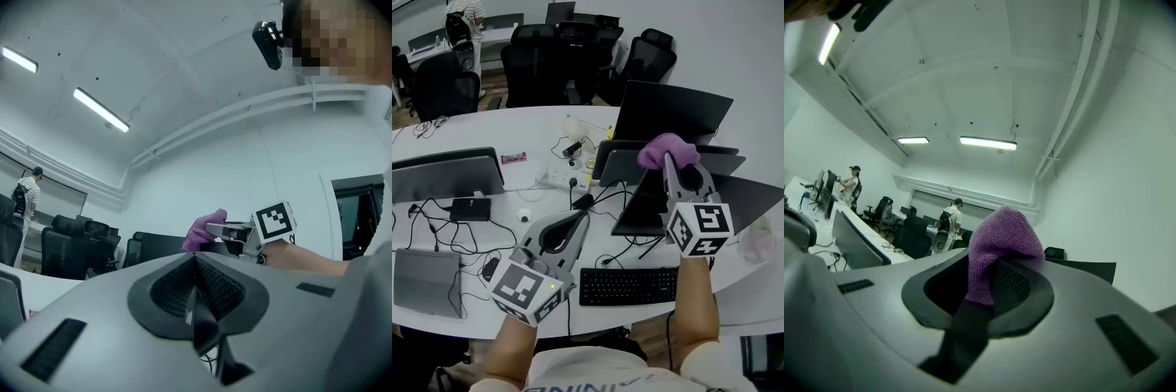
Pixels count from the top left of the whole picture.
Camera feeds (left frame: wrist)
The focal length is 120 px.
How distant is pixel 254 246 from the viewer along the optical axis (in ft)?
0.614

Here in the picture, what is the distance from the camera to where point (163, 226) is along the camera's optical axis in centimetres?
198.1

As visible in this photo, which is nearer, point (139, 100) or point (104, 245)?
point (104, 245)

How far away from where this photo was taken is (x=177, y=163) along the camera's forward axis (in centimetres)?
239.4

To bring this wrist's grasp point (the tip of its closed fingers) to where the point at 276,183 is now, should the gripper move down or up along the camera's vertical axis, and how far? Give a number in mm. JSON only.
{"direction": "up", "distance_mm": 199}

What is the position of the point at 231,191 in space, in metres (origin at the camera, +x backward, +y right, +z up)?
(-1.473, 0.465, 0.065)

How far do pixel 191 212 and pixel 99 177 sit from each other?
8.877 ft

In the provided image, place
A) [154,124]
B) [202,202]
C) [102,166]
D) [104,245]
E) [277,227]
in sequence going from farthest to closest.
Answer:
[102,166] > [154,124] > [202,202] > [104,245] > [277,227]

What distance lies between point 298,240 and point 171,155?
2.782 m

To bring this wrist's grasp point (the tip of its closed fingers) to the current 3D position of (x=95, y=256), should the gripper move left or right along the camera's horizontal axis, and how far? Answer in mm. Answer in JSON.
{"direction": "left", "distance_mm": 1184}

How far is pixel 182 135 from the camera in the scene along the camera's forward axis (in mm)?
2021

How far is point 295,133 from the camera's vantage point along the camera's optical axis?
1.170 meters

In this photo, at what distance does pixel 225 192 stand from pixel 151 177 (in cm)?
202.9

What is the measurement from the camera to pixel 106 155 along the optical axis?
2672mm

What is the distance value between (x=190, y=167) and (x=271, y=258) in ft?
6.699

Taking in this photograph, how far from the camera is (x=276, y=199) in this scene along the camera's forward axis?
1123 millimetres

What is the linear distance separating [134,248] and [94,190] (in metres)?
2.070

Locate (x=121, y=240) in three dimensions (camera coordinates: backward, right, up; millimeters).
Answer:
(-2714, -2006, -1201)

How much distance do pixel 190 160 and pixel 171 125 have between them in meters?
1.023

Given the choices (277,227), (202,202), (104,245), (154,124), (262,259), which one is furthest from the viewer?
(154,124)

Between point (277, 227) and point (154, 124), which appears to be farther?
point (154, 124)

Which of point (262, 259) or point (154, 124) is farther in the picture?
point (154, 124)

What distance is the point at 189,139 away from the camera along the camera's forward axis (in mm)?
1941

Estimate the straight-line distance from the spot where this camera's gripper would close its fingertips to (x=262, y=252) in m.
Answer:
0.149

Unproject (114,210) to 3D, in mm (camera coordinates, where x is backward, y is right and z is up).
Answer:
(-2914, -2351, -432)

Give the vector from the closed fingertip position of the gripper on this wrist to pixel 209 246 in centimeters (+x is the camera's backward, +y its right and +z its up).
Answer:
(-19.7, 3.1, -8.9)

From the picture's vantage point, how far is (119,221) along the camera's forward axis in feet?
9.780
